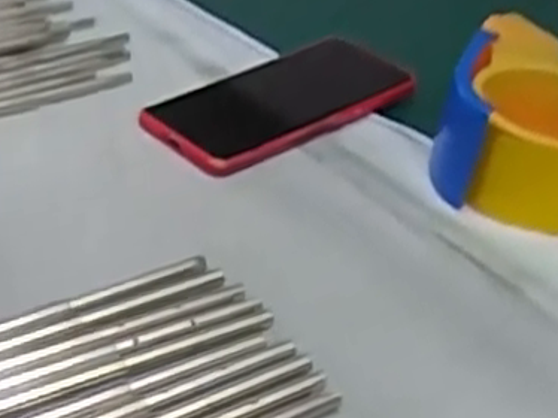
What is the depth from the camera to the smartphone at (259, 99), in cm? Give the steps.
Opposite edges: (172, 149), (395, 64)
True span across the line of sight ≈ 14.6 cm
Span in the image = √((395 - 172)² + (149 - 64)²) = 239 px
Focal length ≈ 1010 px
Depth = focal length × true span / span in the image = 1010 × 14.6 / 239 = 61.7 cm
